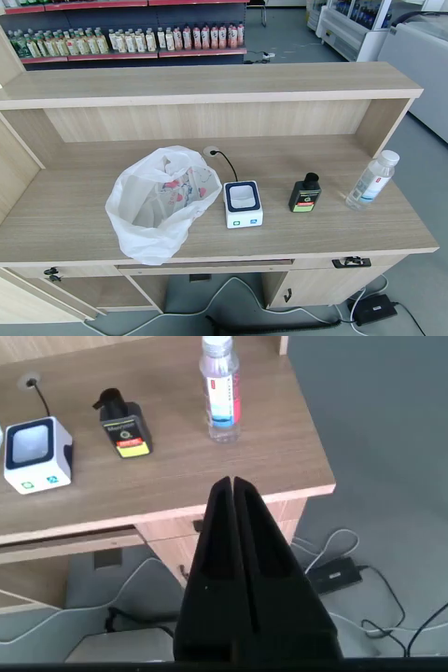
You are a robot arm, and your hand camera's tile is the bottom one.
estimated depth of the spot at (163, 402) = 60.2 cm
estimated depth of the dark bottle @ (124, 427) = 47.7 cm
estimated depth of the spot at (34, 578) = 97.1 cm
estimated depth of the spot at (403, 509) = 131.1 cm
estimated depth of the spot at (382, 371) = 169.8 cm
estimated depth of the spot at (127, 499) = 50.8 cm
